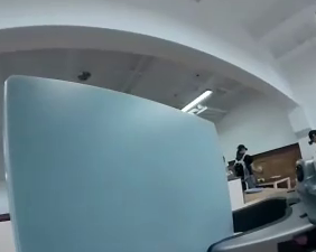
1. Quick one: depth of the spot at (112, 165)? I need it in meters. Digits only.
0.086
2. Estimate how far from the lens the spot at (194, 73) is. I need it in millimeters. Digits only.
4296
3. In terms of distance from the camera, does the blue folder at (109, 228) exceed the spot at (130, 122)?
No.
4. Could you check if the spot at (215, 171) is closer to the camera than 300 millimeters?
Yes.
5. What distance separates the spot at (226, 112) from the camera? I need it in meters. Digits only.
5.371
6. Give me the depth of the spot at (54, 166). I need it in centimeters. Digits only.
6.2
